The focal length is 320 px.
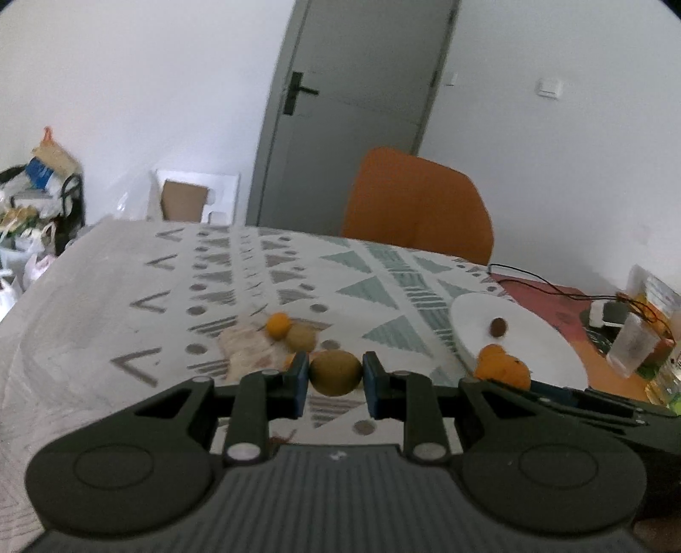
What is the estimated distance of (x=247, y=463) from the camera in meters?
0.056

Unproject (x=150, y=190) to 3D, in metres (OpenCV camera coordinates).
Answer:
(-0.904, -0.449, 1.284)

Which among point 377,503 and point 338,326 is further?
point 338,326

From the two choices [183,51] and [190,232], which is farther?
[183,51]

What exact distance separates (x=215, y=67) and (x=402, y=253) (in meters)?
1.394

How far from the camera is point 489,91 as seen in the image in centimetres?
112.9

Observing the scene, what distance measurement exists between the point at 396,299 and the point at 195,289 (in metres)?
0.245

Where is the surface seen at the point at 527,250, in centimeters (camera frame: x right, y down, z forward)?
(68.0, -12.0, 99.3)

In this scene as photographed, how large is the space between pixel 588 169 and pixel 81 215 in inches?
91.24

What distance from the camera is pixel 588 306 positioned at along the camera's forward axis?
62.8cm

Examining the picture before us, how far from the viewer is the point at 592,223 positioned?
2.383 ft

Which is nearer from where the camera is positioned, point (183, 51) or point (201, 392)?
point (201, 392)

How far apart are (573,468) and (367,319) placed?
0.305m

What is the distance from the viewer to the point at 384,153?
756mm

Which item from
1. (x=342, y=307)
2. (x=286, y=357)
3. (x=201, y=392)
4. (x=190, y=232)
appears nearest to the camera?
(x=201, y=392)

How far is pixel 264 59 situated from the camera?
124.5cm

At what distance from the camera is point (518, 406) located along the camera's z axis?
0.249ft

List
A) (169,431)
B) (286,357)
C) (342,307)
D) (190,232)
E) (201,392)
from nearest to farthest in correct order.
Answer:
(169,431)
(201,392)
(286,357)
(342,307)
(190,232)

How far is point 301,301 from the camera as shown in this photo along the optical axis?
1.105 feet

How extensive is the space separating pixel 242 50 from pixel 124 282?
4.832 ft

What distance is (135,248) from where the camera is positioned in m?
0.357

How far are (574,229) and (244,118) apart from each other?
1.514 meters

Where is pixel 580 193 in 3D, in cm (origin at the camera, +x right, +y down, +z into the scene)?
(77.7, -29.0, 76.4)
